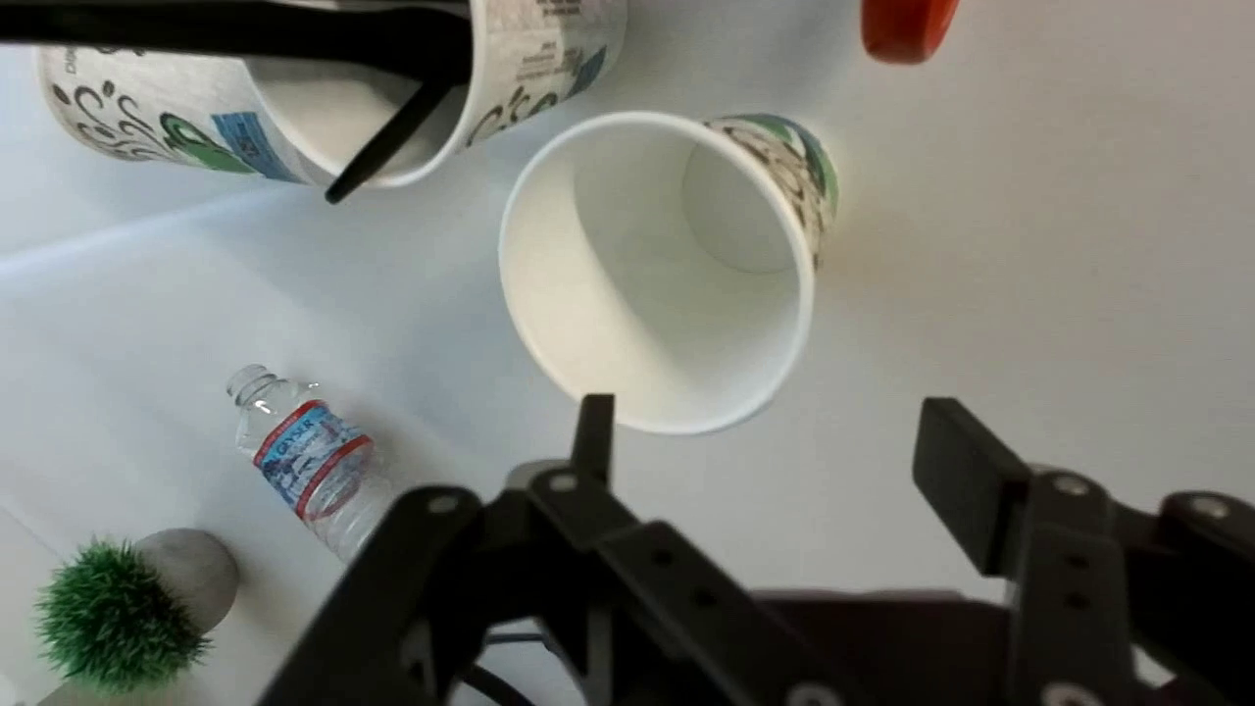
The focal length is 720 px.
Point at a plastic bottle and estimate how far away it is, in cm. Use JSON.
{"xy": [308, 455], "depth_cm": 38.6}
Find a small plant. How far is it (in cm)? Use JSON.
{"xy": [124, 618], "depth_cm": 49.4}
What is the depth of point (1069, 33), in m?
0.219
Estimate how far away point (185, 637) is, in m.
0.519
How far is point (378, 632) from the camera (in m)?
0.086
